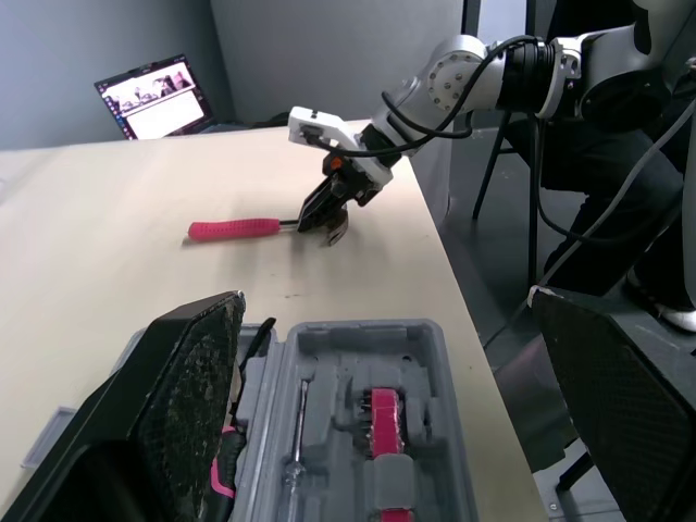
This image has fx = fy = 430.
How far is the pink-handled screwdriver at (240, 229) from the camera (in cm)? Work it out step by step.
Real size ≈ 10.3 cm
Edges: (188, 232), (282, 227)
Size in the image = √((282 - 188)² + (232 - 227)²) = 94 px
Depth = focal length × real size / size in the image = 430 × 10.3 / 94 = 47.1 cm
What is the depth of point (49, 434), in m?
0.28
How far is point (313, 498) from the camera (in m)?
0.24
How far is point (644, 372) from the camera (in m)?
0.06
